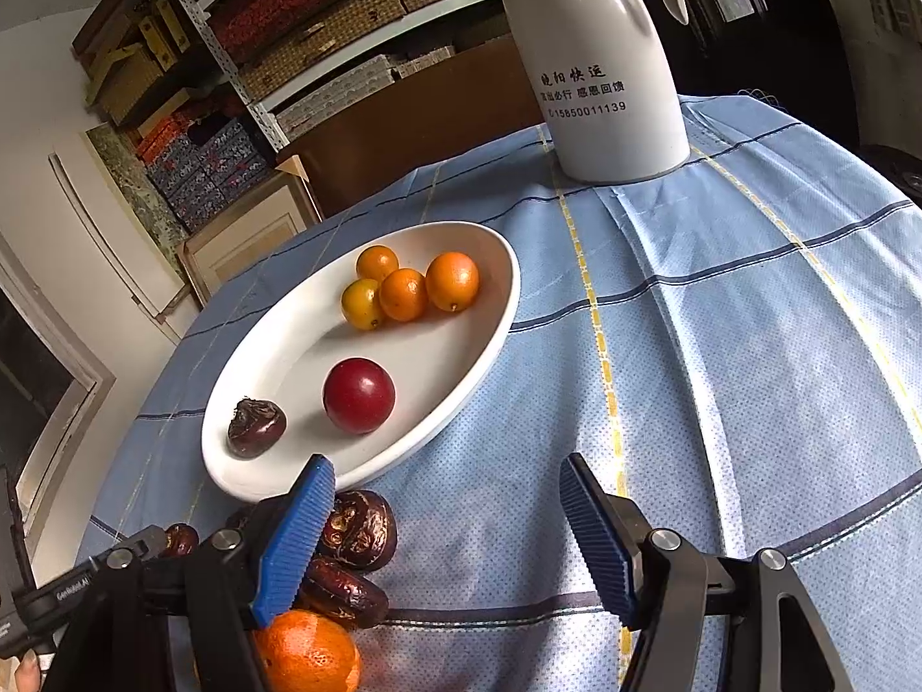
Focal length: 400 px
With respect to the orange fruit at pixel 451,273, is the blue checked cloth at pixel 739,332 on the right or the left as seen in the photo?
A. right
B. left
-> A
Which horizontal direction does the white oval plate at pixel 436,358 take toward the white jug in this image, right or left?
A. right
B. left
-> A
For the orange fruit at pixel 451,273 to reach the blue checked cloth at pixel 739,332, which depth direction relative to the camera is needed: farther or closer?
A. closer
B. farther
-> A
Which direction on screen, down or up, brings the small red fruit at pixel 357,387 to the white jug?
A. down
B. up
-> B
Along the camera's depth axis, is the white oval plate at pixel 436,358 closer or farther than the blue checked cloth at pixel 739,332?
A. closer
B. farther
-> B
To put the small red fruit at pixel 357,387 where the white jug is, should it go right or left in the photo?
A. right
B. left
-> A
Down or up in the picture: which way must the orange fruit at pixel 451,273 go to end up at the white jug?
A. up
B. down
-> A
